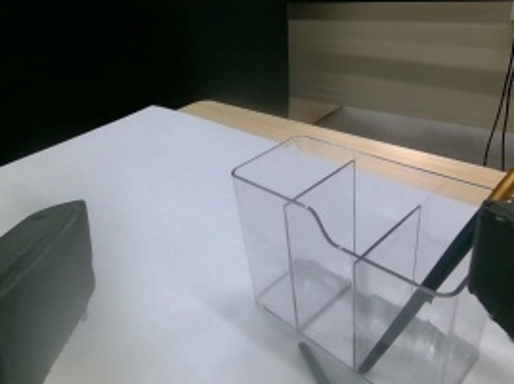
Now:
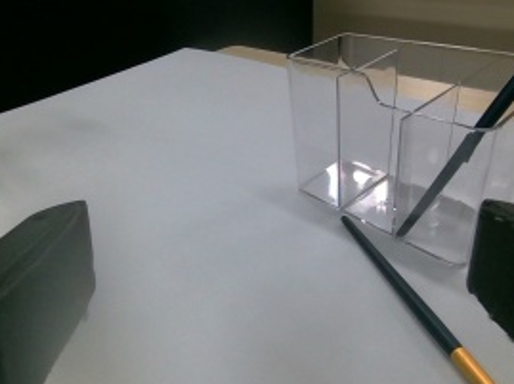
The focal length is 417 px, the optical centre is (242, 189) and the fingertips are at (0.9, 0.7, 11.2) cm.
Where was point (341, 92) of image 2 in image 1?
[288, 220]
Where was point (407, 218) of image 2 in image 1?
[372, 351]
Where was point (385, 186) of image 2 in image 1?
[345, 303]
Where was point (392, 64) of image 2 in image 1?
[346, 180]
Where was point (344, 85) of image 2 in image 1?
[292, 214]
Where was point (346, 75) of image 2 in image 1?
[292, 205]
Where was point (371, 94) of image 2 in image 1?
[320, 231]
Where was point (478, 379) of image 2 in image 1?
out of view
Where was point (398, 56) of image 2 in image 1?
[354, 167]
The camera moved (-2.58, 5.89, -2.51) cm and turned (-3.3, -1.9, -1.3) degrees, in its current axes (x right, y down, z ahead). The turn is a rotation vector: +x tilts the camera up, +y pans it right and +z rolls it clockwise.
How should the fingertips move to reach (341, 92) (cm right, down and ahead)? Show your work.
Same point in image 1: (288, 220)
Lens distortion: small
With the camera's turn undone = (288, 220) rotated by (3.3, 1.9, 1.3) degrees = (301, 197)
Disparity in y = 197 - 92 = 105 px
Pixels from centre = 197 - 189 = 8 px
Depth = (focal length * move down - pixels from centre * move ahead) / disparity = (417 * 5.89 - 8 * (-2.51)) / 105 = (2456.13 - (-20.08)) / 105 = 2476.21 / 105 = 23.6 cm
Right of the camera = (x - centre x) * depth / focal length = (341 - 242) * 23.6 / 417 = 5.6 cm
Down from the camera = (y - centre y) * depth / focal length = (92 - 189) * 23.6 / 417 = -5.5 cm
From the fingertips = (right, down, depth) - fingertips = (5.6, -5.5, 23.6) - (0.9, 0.7, 11.2) = (4.7, -6.2, 12.4) cm
Between the fingers? no
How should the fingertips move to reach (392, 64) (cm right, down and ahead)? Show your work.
Same point in image 1: (346, 180)
Lens distortion: small
With the camera's turn undone = (346, 180) rotated by (3.3, 1.9, 1.3) degrees = (362, 158)
Disparity in y = 158 - 64 = 94 px
Pixels from centre = 158 - 189 = -31 px
Depth = (focal length * move down - pixels from centre * move ahead) / disparity = (417 * 5.89 - (-31) * (-2.51)) / 94 = (2456.13 - 77.81) / 94 = 2378.32 / 94 = 25.3 cm
Right of the camera ~ 9.2 cm
Down from the camera ~ -7.7 cm
From the fingertips = (right, down, depth) - fingertips = (9.2, -7.7, 25.3) - (0.9, 0.7, 11.2) = (8.3, -8.4, 14.1) cm
Between the fingers? no
